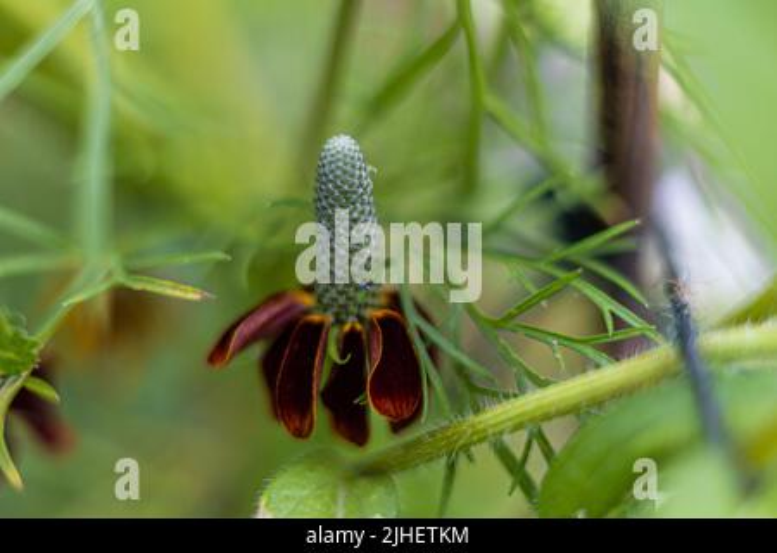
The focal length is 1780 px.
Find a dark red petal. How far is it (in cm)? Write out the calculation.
Location: (349, 387)
Edges: (349, 325), (349, 441)
Size in pixels = 441 - 325 = 116 px
True size ≈ 1.9 cm
Distance = focal length × true size / size in pixels = 1780 × 1.9 / 116 = 29.2 cm
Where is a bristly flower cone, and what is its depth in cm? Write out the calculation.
Location: (360, 209)
Edges: (342, 135), (344, 322)
Size in pixels = √((344 - 342)² + (322 - 135)²) = 187 px
True size ≈ 3.0 cm
Distance = focal length × true size / size in pixels = 1780 × 3.0 / 187 = 28.6 cm
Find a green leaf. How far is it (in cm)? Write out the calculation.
Location: (327, 491)
Edges: (263, 491), (396, 493)
Size in pixels = √((396 - 263)² + (493 - 491)²) = 133 px
True size ≈ 2.1 cm
Distance = focal length × true size / size in pixels = 1780 × 2.1 / 133 = 28.1 cm
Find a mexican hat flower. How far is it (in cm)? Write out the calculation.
Location: (335, 318)
Edges: (335, 429), (339, 135)
Size in pixels = √((339 - 335)² + (429 - 135)²) = 294 px
True size ≈ 4.8 cm
Distance = focal length × true size / size in pixels = 1780 × 4.8 / 294 = 29.1 cm
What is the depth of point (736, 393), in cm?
24.9
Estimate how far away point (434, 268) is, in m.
0.315
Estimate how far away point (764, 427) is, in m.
0.239
